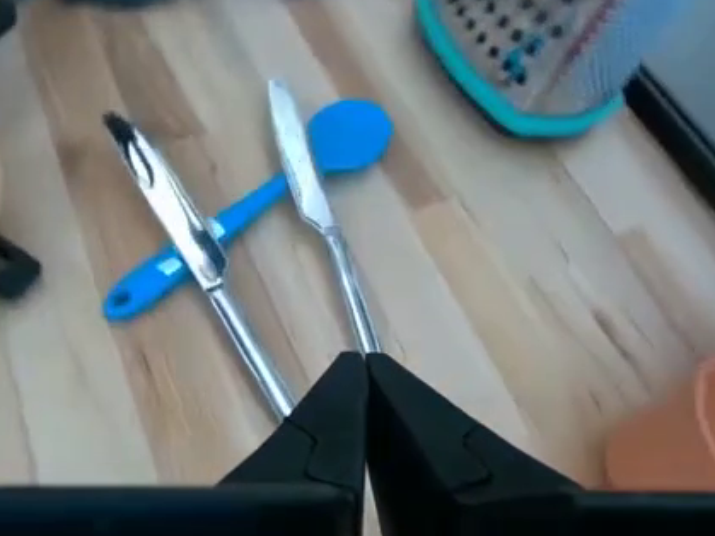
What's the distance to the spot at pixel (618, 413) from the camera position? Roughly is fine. 30 cm
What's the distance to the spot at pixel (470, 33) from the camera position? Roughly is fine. 37 cm
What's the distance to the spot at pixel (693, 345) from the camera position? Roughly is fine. 34 cm
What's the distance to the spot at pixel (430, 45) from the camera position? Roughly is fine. 39 cm
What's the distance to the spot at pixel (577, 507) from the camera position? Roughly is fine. 4 cm
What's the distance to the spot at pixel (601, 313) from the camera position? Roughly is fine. 33 cm
